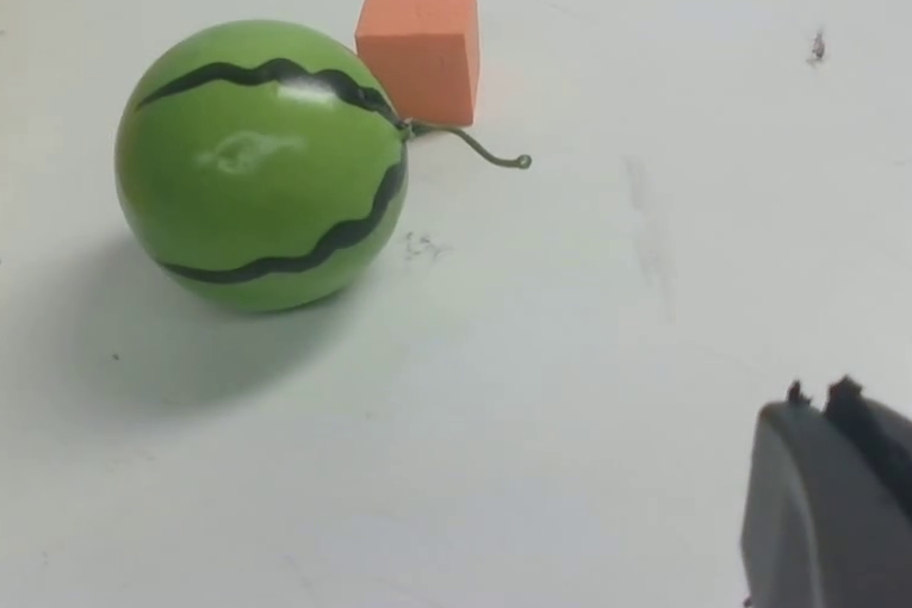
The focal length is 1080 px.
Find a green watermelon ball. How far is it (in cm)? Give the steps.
Location: (261, 137)
Endpoints: (261, 20), (261, 310)
Apparent size = 310 − 20 = 290 px
Actual size ≈ 7.4 cm
Depth = focal length × actual size / apparent size = 1080 × 7.4 / 290 = 27.6 cm
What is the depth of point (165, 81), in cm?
26.4
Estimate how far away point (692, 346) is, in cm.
27.5
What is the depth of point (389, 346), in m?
0.29
